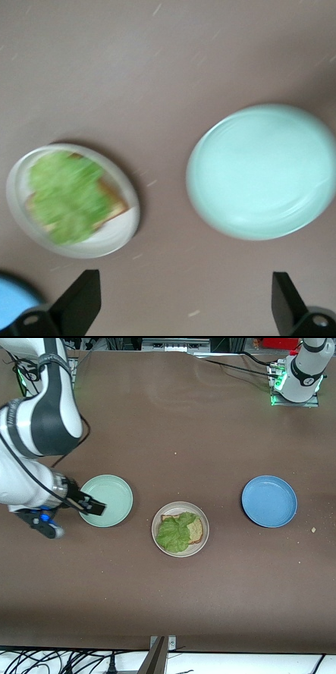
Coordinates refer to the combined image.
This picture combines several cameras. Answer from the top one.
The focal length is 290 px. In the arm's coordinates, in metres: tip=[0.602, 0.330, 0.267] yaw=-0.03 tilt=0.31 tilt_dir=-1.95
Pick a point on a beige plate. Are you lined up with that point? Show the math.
Beige plate: at (17, 192)
Going straight down, the gripper lands at: (219, 139)
Gap right in the image ~ -0.317 m
Gap up in the image ~ -0.091 m
Image right, in the arm's axes = (cos(yaw), sin(yaw)) = (cos(-0.03), sin(-0.03)) = (1.000, -0.030)
Image up, in the arm's axes = (-sin(yaw), cos(yaw)) = (0.030, 1.000)
Move = gap right * image right + gap up * image up = -0.317 * (1.000, -0.030) + (-0.091) * (0.030, 1.000) = (-0.320, -0.081) m
Goal = tip + move = (0.602, 0.330) + (-0.320, -0.081) = (0.282, 0.249) m
Length of the move = sqrt((-0.320)**2 + (-0.081)**2) = 0.330 m
Lined up (within 0.02 m)? 0.330 >= 0.02, so no
